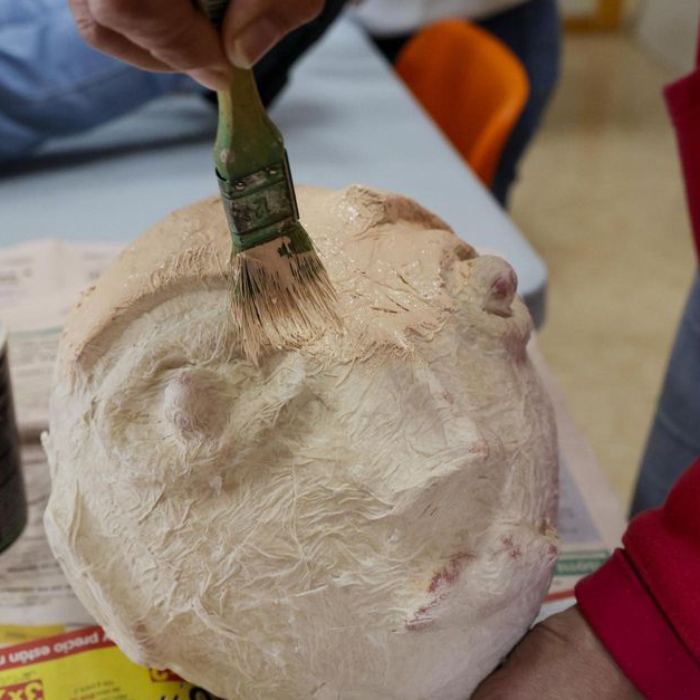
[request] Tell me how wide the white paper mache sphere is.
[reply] around 22.8 cm
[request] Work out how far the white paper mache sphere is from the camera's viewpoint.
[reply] around 66.9 cm
